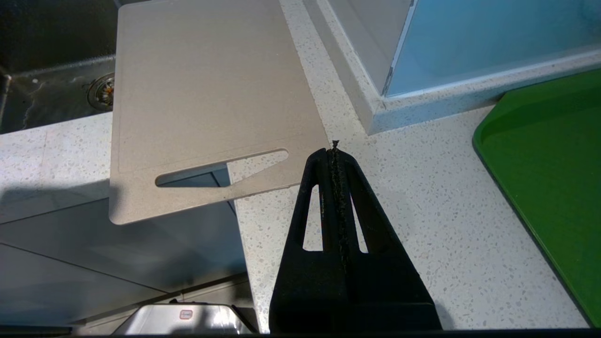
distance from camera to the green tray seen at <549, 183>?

33.1 cm

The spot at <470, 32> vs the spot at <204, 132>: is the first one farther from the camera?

No

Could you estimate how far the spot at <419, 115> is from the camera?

35.5 cm

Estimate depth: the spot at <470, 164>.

34.5 cm

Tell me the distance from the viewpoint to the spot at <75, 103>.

67.7 cm

